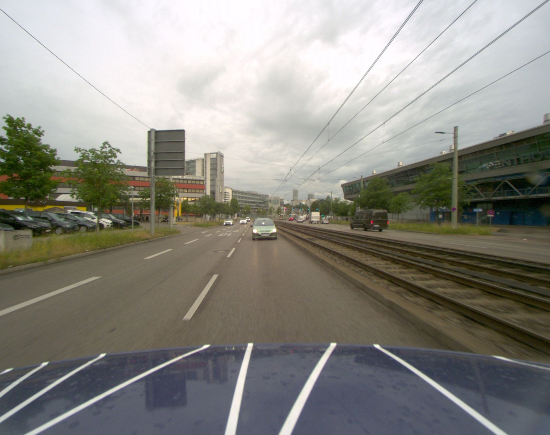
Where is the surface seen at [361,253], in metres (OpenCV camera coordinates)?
(3.64, 1.57, 11.02)

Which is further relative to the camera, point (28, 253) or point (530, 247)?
point (530, 247)

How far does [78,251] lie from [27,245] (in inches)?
71.6

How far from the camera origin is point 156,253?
37.6 feet

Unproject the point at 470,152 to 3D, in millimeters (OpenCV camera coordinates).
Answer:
(37863, -12670, 52728)

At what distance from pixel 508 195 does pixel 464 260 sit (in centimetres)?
4689

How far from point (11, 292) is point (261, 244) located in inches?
428

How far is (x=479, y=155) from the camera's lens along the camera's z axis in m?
51.4

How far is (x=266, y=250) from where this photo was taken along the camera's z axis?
12266mm

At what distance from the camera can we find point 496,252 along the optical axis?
12576mm

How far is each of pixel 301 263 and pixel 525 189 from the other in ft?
178

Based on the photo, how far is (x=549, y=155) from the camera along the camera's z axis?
1618 inches

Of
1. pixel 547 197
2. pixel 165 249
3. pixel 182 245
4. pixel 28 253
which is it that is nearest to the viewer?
pixel 28 253

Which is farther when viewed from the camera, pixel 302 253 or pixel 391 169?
pixel 391 169

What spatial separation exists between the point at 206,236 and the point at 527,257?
766 inches

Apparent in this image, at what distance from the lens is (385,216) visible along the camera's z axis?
1100 inches

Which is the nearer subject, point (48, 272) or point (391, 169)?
point (48, 272)

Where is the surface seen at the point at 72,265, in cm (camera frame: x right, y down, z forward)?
(-787, 186, 872)

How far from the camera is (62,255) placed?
9505mm

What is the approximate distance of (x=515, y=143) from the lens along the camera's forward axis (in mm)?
45197

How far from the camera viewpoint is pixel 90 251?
35.8 ft

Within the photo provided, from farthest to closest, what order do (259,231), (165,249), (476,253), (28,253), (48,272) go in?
(259,231), (165,249), (476,253), (28,253), (48,272)

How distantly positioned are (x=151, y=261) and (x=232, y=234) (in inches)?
559
